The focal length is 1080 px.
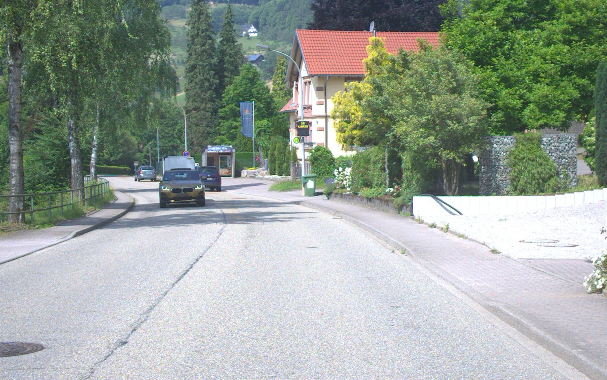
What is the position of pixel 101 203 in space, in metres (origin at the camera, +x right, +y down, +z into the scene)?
(-7.19, 0.62, 39.01)

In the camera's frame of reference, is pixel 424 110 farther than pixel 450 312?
Yes

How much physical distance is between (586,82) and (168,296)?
90.7ft

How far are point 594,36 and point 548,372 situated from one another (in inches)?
1252

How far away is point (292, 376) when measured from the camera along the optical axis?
26.7 feet

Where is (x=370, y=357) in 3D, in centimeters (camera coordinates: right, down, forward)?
(57, 141, 899)

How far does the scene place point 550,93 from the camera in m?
37.0

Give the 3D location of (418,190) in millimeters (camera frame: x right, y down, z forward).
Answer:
(3377, 137, 31234)

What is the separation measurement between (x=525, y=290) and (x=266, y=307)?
348 centimetres

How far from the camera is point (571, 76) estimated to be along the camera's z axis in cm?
3835

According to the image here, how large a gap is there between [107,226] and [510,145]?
37.3 ft

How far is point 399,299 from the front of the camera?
1307 cm

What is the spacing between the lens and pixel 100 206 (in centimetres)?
3763

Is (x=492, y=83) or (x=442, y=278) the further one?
(x=492, y=83)

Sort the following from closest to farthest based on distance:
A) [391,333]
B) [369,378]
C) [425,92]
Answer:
[369,378] < [391,333] < [425,92]

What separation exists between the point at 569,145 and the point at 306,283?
1730cm

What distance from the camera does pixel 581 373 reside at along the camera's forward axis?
27.2 ft

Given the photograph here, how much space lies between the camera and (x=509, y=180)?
3043cm

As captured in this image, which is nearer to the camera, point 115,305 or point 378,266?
point 115,305

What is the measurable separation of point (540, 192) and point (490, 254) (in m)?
12.1

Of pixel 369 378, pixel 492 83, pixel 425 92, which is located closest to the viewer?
pixel 369 378

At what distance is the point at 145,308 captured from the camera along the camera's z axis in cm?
1191

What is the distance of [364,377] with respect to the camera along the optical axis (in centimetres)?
813
